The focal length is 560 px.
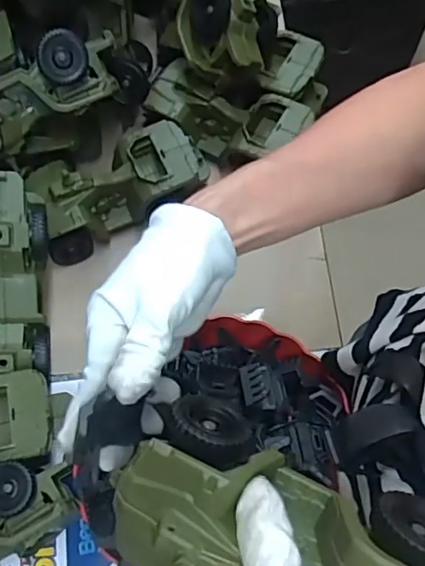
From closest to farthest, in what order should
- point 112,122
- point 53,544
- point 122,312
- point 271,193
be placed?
point 122,312 < point 271,193 < point 53,544 < point 112,122

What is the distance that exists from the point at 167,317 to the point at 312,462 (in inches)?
9.06

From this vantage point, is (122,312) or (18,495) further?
(18,495)

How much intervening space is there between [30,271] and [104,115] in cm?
23.9

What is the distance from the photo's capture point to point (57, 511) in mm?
424

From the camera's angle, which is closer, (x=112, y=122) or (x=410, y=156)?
(x=410, y=156)

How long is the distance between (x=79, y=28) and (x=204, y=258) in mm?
467

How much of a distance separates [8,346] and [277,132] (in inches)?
13.17

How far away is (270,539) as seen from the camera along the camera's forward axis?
23.1 cm

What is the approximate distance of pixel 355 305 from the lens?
0.646 m

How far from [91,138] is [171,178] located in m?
0.124

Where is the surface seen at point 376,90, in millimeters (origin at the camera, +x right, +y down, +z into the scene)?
(101, -117, 363)

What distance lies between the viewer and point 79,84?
53.9 centimetres

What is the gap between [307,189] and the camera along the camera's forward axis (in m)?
0.354

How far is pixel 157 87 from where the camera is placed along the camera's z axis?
1.982 feet

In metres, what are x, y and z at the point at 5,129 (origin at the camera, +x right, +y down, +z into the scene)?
(-0.196, -0.143, 0.540)

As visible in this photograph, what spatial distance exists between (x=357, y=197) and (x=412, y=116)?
55 mm

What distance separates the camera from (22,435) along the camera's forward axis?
0.456m

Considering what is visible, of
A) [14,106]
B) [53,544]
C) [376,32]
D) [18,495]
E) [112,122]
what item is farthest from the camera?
[376,32]

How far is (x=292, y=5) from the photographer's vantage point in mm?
1195

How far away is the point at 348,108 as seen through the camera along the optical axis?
35.6 cm

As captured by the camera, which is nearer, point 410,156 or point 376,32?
point 410,156

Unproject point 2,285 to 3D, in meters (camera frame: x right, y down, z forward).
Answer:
(-0.188, 0.003, 0.494)
